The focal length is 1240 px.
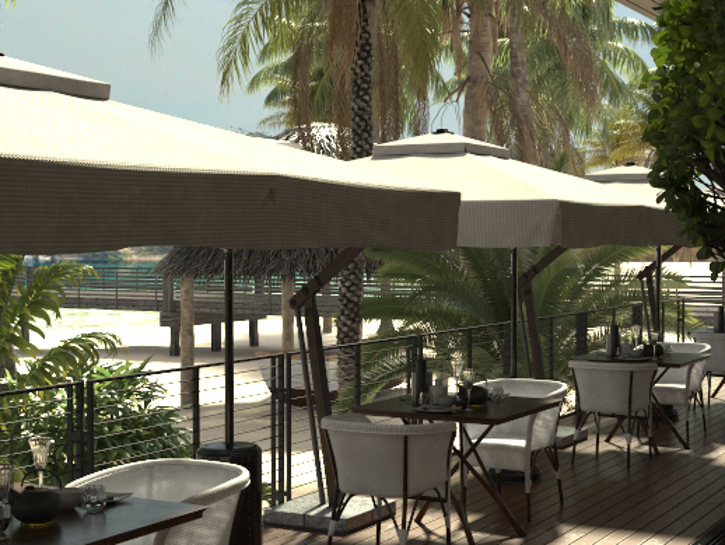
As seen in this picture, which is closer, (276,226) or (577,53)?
(276,226)

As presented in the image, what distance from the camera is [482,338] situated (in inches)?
681

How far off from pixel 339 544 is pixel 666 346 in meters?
4.24

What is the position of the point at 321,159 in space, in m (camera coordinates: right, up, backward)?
(-0.14, 0.40, -4.41)

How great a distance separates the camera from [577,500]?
26.3 ft

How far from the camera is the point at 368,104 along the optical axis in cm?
1692

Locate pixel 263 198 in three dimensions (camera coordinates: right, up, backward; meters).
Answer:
(-0.28, 0.21, -3.54)

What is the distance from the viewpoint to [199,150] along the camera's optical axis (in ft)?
12.0

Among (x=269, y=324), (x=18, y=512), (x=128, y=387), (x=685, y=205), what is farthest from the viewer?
(x=269, y=324)

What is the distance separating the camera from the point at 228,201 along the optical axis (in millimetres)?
3407

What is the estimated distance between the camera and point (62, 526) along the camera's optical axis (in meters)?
4.12

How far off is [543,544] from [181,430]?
7.58 metres

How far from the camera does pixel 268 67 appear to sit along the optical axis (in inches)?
2393

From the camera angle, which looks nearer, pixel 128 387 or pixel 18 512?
pixel 18 512

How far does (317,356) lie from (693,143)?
593 centimetres

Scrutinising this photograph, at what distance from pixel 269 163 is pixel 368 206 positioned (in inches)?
15.7

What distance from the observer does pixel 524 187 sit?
580cm

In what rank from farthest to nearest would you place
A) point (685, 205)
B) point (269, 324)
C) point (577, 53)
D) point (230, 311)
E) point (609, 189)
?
point (269, 324), point (577, 53), point (609, 189), point (230, 311), point (685, 205)

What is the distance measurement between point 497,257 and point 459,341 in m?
1.26

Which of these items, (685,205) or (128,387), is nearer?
(685,205)

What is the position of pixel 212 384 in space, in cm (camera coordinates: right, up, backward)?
(-393, -294, -3279)

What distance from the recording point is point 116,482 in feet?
16.5

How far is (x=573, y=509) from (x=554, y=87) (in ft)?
150
